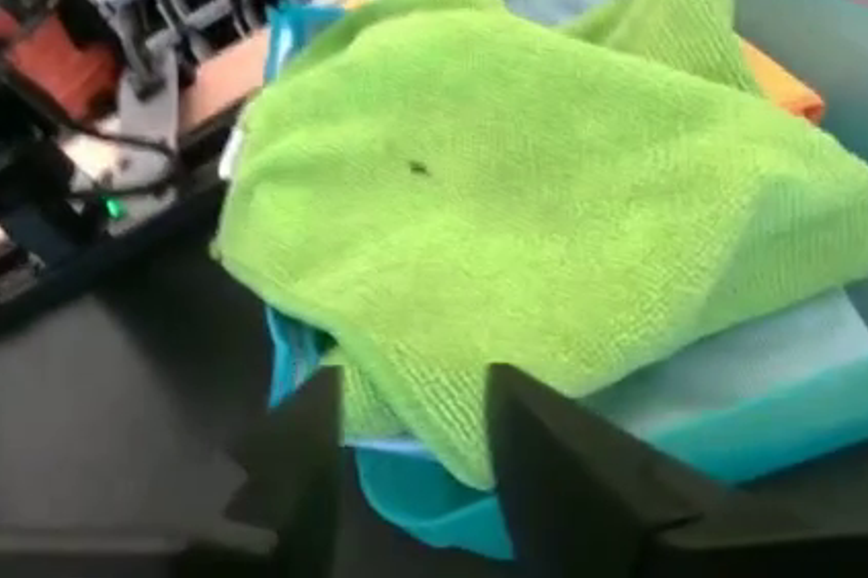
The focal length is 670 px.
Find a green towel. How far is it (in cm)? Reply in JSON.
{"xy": [534, 195], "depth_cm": 20.1}
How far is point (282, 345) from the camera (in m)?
0.191
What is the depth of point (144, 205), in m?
0.402
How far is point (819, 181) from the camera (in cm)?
16.9
